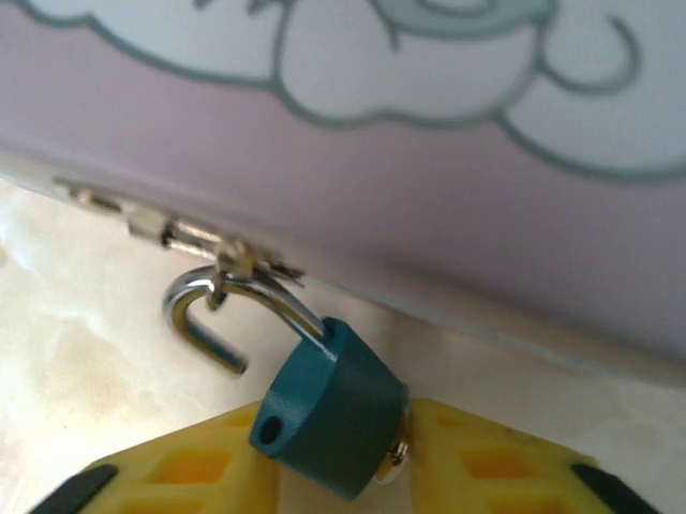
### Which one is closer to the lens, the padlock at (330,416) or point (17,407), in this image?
The padlock at (330,416)

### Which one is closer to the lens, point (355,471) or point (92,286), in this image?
Point (355,471)

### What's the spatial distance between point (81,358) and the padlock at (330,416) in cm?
7.0 centimeters

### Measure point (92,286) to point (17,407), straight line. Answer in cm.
3.3 centimeters

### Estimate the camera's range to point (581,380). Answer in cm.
9.8 centimeters

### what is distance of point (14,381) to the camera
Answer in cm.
10.2 centimeters

